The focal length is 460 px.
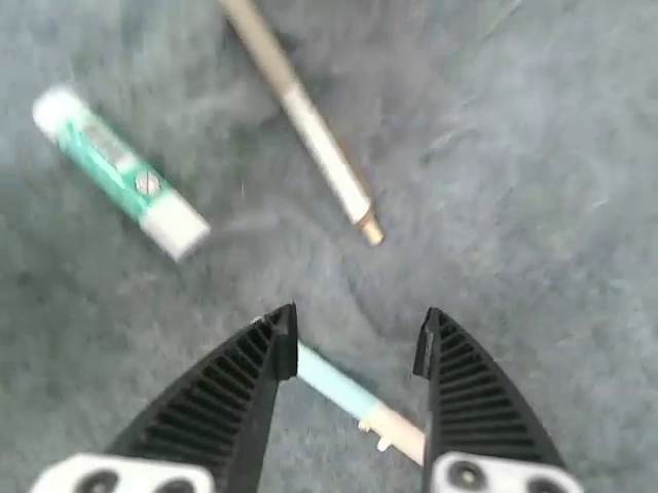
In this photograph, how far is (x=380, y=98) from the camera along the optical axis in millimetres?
212

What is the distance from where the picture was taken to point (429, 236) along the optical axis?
0.693ft

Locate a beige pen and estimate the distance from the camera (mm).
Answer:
(298,113), 205 mm

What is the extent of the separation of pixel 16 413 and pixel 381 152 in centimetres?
19.5

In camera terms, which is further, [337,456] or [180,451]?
[337,456]

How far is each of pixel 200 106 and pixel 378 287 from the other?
113 mm

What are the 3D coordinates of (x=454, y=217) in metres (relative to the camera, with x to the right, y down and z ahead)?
(0.054, -0.014, 0.212)

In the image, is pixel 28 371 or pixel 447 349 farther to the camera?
pixel 28 371

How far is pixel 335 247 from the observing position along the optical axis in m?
0.208

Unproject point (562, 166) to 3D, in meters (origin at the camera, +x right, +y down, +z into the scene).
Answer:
(0.105, -0.037, 0.217)

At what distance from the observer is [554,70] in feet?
0.716

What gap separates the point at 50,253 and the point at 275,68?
126 millimetres

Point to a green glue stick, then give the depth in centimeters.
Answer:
[119, 168], 18.7 centimeters

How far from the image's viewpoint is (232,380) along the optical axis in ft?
0.335

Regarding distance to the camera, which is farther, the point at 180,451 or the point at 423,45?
the point at 423,45

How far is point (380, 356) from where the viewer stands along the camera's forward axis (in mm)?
208

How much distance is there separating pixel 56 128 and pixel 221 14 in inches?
3.39

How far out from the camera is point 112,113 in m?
0.204

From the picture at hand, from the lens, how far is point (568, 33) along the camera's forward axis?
0.721ft
